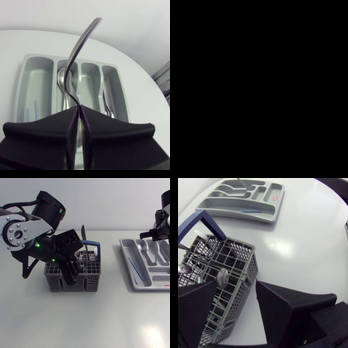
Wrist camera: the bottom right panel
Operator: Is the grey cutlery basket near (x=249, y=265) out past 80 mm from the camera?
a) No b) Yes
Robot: b
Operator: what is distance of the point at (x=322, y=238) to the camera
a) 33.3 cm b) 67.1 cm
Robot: a
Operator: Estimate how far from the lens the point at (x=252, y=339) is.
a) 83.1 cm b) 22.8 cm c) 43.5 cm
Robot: b
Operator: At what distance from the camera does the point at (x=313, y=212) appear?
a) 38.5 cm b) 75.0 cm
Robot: a
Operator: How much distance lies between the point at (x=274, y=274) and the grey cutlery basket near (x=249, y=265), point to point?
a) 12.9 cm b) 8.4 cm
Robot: a
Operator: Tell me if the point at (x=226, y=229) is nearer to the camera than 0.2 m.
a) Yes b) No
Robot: b
